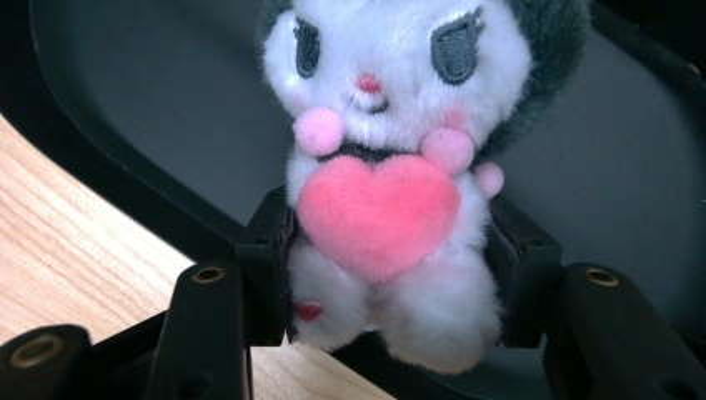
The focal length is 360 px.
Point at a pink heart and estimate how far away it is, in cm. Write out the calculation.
Pixel: (378, 210)
Opposite edges: (328, 257), (425, 160)
Size in pixels = √((425 − 328)² + (257 − 160)²) = 137 px
Real size ≈ 2.5 cm
Distance = focal length × real size / size in pixels = 360 × 2.5 / 137 = 6.6 cm
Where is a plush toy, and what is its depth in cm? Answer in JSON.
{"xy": [410, 79], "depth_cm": 5.9}
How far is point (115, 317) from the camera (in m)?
0.142
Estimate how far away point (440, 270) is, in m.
0.067
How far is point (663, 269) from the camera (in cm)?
13.4
